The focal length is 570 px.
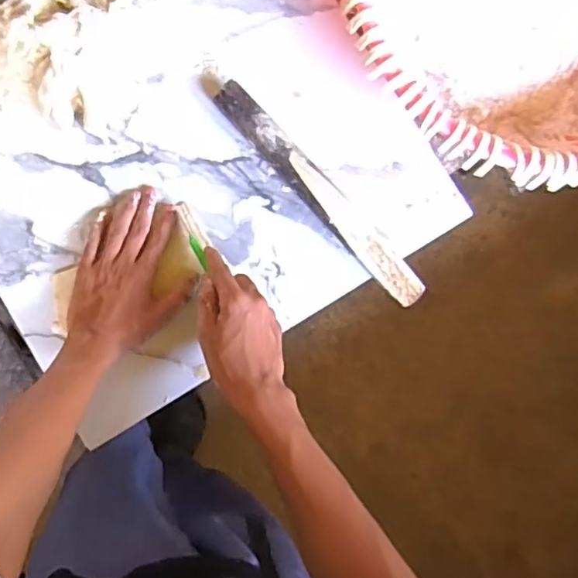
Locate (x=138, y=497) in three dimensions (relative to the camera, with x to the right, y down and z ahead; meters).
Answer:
(-0.181, 0.245, 0.671)

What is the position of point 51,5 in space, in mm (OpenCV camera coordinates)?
(-251, -300, 557)

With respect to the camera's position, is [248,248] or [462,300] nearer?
[248,248]

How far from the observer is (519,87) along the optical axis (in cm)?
70.2

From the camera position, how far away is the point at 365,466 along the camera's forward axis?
1492 millimetres

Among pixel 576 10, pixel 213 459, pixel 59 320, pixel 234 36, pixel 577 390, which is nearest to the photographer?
pixel 59 320

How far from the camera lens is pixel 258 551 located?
0.641 meters

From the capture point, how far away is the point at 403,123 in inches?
26.10

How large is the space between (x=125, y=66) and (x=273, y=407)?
0.391 m

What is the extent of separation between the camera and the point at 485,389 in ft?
5.004

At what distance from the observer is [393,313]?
151.1cm

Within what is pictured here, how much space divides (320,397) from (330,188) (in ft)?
3.069

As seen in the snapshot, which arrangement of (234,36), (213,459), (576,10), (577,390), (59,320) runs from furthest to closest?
1. (577,390)
2. (213,459)
3. (576,10)
4. (234,36)
5. (59,320)

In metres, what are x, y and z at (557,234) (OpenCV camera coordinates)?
(0.738, -0.158, 1.665)

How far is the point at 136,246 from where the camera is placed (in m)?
0.573

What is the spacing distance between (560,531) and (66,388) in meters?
1.472

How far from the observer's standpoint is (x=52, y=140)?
1.913ft

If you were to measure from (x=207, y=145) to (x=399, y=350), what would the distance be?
102.1cm

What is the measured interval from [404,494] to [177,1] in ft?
4.219

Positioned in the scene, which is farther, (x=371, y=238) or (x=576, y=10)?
(x=576, y=10)

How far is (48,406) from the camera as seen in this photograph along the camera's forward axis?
0.410 meters

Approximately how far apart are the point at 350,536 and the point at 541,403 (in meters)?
1.227

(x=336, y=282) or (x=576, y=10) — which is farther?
(x=576, y=10)
